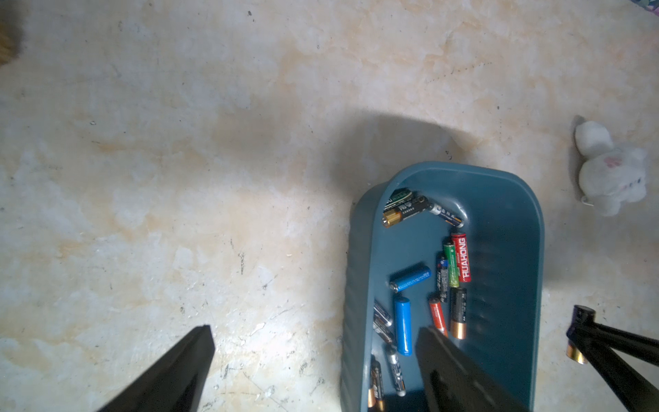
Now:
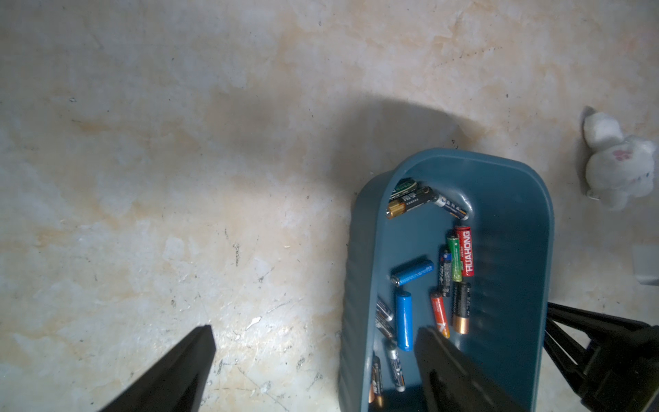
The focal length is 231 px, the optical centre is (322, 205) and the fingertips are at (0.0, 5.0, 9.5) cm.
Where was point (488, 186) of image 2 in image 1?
[481, 195]
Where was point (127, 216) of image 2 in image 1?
[141, 228]
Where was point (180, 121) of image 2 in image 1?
[189, 140]
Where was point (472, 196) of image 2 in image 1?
[466, 204]
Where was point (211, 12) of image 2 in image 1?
[218, 40]
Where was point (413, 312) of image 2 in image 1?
[412, 317]
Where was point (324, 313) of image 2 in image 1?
[326, 319]
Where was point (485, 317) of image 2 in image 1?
[483, 321]
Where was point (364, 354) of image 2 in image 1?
[363, 357]
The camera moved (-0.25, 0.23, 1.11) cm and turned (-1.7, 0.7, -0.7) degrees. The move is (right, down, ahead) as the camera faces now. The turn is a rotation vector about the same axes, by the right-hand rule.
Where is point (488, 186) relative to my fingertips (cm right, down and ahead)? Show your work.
Same point in image 1: (481, 195)
Lens distortion: small
Corrected for the turn = (481, 195) rotated by (1.7, -0.7, 0.7) degrees = (477, 190)
Disparity in x = 477 - 488 = -11 px
Pixels from centre = 477 - 322 = 155 px
Depth = (focal length × move right - pixels from centre × move ahead) / disparity = (231 × (-0.25) - 155 × 1.11) / (-11) = (-57.75 - 172.05) / (-11) = -229.8 / (-11) = 20.9 cm
Right of the camera = (x - centre x) × depth / focal length = (488 - 322) × 20.9 / 231 = 15.0 cm
Down from the camera = (y - centre y) × depth / focal length = (186 - 205) × 20.9 / 231 = -1.7 cm
From the fingertips = (right, down, depth) - fingertips = (15.0, -1.7, 20.9) - (0.0, 5.0, 9.5) = (15.0, -6.7, 11.4) cm
Would the fingertips close on that exact spot? no
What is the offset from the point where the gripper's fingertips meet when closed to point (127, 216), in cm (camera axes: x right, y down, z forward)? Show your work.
Same point in image 1: (141, 228)
Lens distortion: small, but non-square pixels can throw off triangulation
Estimated depth ≈ 16.1 cm
Right of the camera = (x - centre x) × depth / focal length = (127 - 322) × 16.1 / 231 = -13.6 cm
Down from the camera = (y - centre y) × depth / focal length = (216 - 205) × 16.1 / 231 = 0.8 cm
From the fingertips = (right, down, depth) - fingertips = (-13.6, 0.8, 16.1) - (0.0, 5.0, 9.5) = (-13.6, -4.2, 6.6) cm
Would the fingertips close on that exact spot? no
